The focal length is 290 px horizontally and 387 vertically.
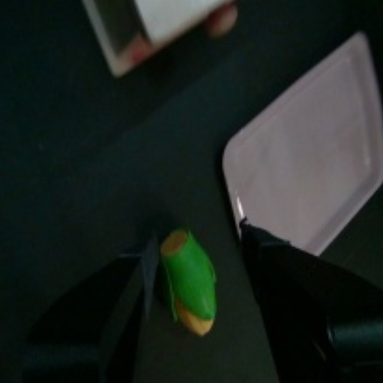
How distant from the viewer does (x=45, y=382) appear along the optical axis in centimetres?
6.8

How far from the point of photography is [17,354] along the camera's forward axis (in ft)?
0.714

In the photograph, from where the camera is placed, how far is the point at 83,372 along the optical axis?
68 mm

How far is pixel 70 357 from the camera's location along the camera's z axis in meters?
0.069

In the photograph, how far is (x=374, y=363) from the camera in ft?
0.236

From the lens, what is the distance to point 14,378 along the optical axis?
0.217 metres

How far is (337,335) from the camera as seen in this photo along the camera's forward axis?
7.2 centimetres
